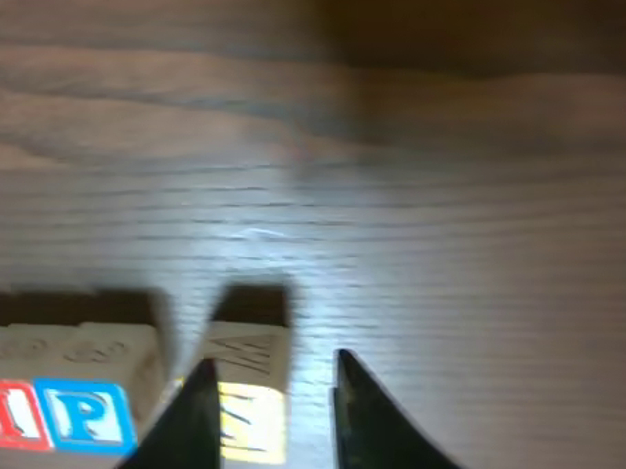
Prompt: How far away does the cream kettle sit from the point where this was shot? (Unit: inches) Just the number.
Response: cream kettle not found

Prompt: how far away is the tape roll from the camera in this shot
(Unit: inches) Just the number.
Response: not in view

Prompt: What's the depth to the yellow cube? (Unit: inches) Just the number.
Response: 5.1

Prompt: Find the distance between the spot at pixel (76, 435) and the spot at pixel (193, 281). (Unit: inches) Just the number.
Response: 2.5

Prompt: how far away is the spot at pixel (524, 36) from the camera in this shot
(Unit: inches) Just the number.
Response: 4.6

